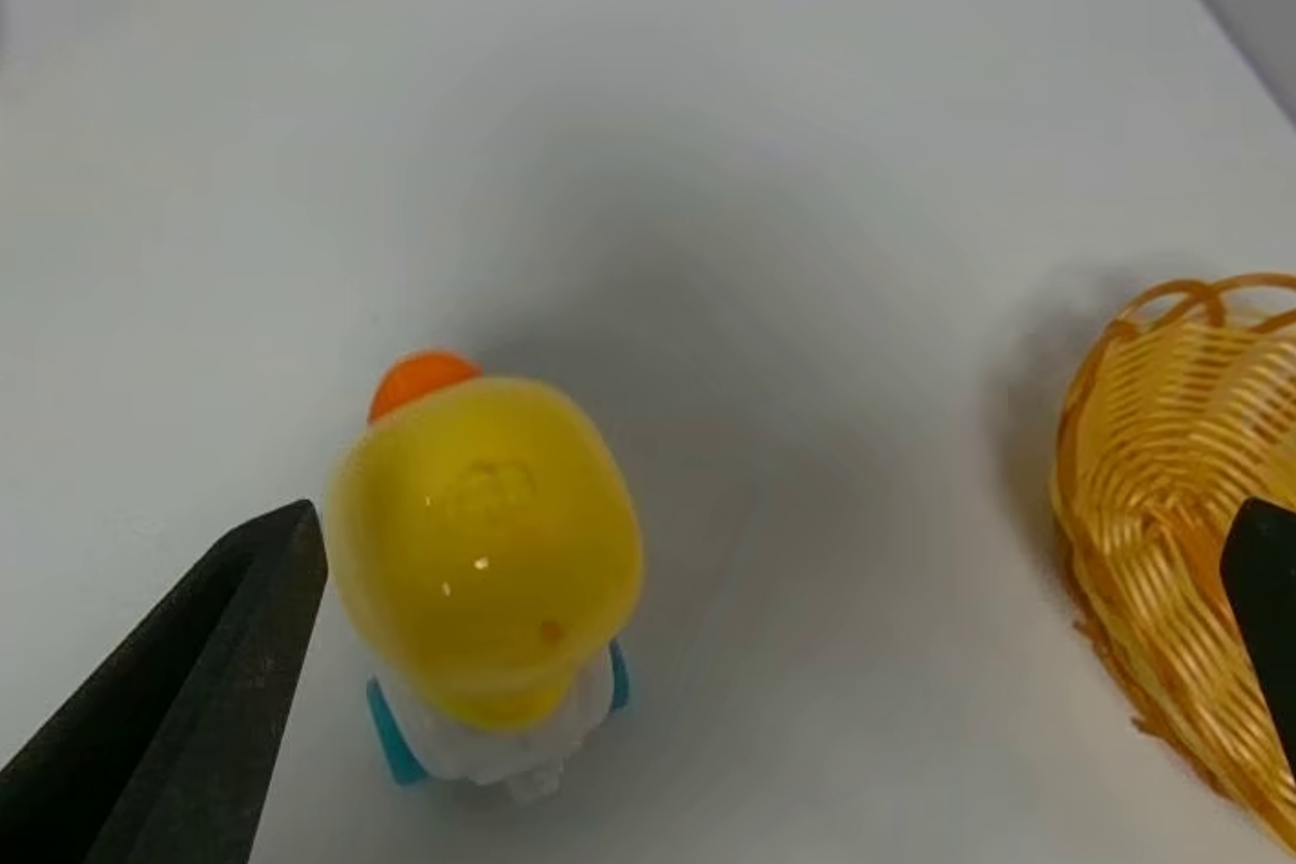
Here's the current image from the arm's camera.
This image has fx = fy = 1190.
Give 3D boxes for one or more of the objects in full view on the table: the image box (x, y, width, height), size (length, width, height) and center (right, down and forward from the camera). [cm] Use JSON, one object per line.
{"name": "yellow duck toy", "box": [324, 352, 319, 448], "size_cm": [7.5, 4.8, 11.7], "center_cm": [-3.4, 3.4, 23.3]}

